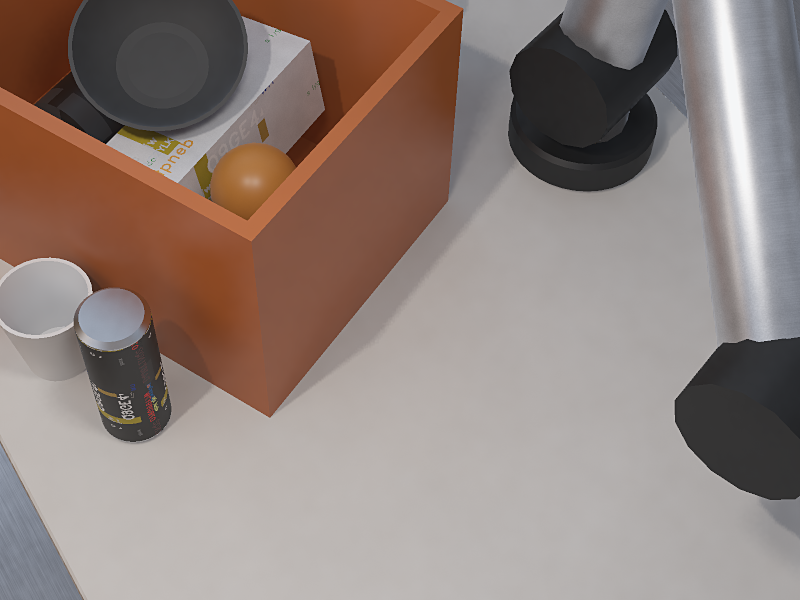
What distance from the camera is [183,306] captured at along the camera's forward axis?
1.004 meters

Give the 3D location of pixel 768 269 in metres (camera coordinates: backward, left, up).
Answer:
(-0.855, -0.228, 0.019)

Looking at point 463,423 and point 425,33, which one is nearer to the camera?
point 425,33

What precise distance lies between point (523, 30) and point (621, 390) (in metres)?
0.405

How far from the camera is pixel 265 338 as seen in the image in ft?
3.198

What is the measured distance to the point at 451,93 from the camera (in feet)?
3.510

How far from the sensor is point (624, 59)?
3.603 feet

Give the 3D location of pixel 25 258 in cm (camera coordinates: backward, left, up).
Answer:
(-110.9, 30.1, 3.3)

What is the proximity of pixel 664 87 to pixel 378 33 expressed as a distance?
51.77 inches

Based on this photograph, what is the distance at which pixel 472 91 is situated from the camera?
1.263 meters

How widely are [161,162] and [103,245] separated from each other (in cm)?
7.4

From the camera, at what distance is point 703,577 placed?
3.245ft

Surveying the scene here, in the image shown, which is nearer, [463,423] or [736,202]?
[736,202]

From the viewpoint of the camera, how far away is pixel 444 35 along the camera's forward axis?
39.39 inches

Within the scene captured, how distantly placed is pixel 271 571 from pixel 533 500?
20.0 cm

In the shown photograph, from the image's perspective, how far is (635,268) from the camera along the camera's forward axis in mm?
1149

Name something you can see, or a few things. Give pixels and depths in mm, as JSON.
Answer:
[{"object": "ball", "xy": [249, 177], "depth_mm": 982}, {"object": "can", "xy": [123, 363], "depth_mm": 951}]
